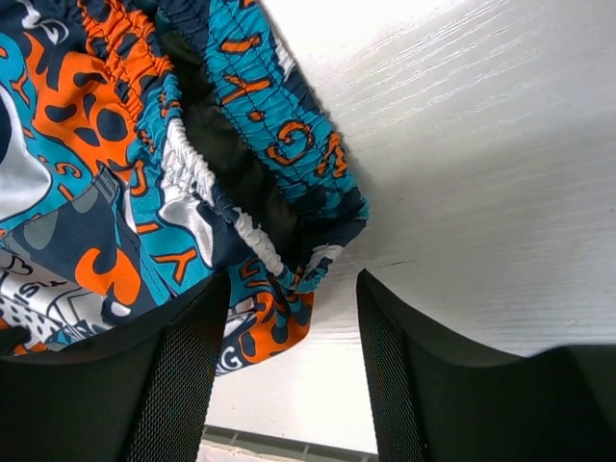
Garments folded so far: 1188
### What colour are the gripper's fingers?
The gripper's fingers are black.

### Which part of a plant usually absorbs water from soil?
The roots usually absorb water from the soil.

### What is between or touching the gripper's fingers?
The edge of a patterned fabric item

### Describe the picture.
Two black gripper fingers are at the edge of a bunched, colourful patterned garment with a gathered band, lying on a pale surface.

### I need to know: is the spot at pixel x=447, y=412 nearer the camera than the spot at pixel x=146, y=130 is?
yes

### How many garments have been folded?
So far, 1188 garments have been folded.

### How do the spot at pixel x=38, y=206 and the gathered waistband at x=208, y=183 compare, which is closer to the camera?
gathered waistband at x=208, y=183

